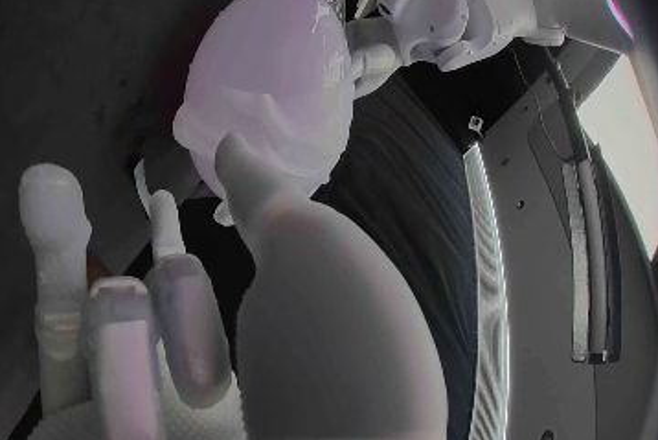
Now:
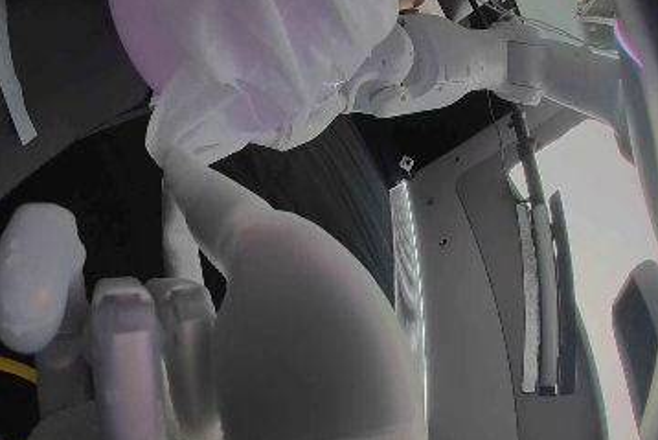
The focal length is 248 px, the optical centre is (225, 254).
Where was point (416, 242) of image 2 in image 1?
[493, 208]
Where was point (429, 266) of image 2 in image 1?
[507, 232]
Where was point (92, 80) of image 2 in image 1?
[186, 171]
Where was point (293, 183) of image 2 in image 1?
[357, 176]
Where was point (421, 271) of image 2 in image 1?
[500, 239]
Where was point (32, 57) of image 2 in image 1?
[154, 180]
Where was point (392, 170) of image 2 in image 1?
[463, 133]
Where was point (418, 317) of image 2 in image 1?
[499, 289]
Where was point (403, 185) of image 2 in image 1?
[476, 147]
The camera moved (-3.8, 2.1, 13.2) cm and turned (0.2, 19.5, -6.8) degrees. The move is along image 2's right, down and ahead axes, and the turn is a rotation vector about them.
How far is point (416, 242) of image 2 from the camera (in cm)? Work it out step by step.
Match in image 1: (493, 208)
Lens distortion: too large to triangulate
Depth ≈ 168.5 cm
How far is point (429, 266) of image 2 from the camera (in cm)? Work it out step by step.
Match in image 1: (507, 232)
Lens distortion: too large to triangulate
Depth ≈ 147.3 cm
